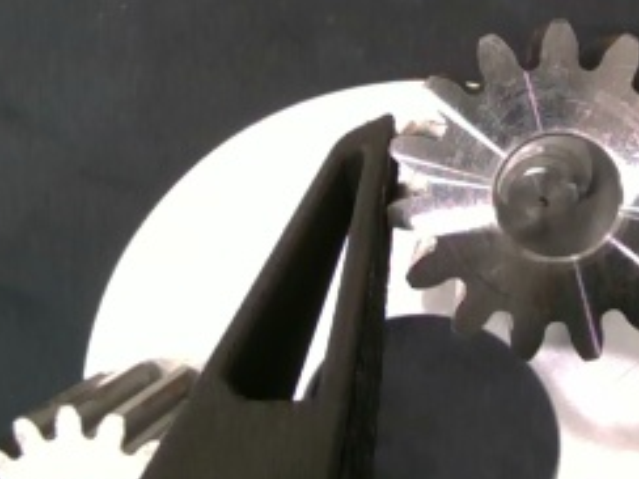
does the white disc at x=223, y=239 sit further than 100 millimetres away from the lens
yep
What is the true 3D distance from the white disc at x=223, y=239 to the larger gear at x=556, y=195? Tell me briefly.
Close to 83 millimetres.
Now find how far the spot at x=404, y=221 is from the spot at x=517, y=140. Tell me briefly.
~17 millimetres
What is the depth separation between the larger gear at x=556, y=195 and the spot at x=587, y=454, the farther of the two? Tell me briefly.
The spot at x=587, y=454 sits 54 millimetres further back.
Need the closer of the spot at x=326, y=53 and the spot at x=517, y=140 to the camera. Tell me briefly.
Going with the spot at x=517, y=140.
